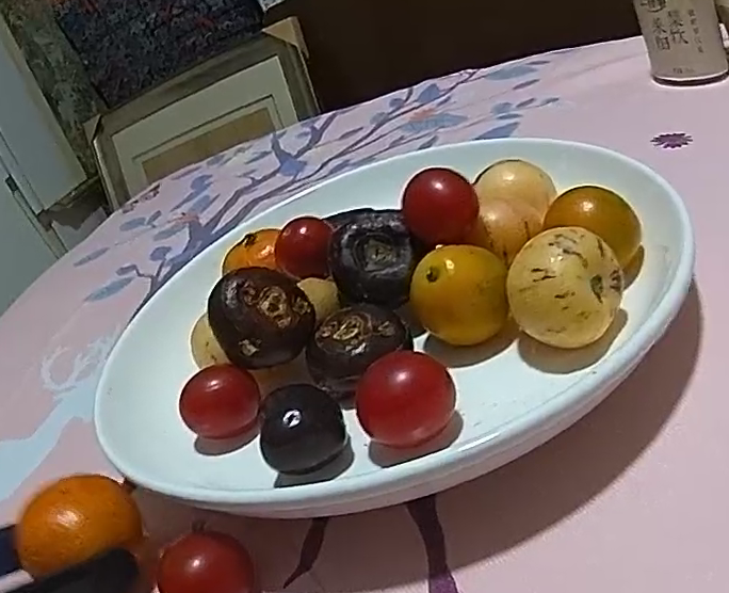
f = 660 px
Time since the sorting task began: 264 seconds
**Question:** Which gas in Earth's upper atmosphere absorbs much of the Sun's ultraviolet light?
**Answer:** Ozone absorbs much of the Sun's ultraviolet light.

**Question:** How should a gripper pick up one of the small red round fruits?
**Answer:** Close on it slowly with light pressure so the skin doesn't split and it doesn't roll away.

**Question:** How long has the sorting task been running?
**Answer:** The sorting task has been running for 264 seconds.

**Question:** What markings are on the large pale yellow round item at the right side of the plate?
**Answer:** It has short, dark, broken streaks scattered over its pale skin.

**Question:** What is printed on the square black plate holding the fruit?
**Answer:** The plate is oval and white, with no visible print.

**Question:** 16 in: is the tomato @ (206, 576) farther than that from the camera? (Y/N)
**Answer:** N

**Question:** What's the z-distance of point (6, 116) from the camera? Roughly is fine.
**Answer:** 59 in

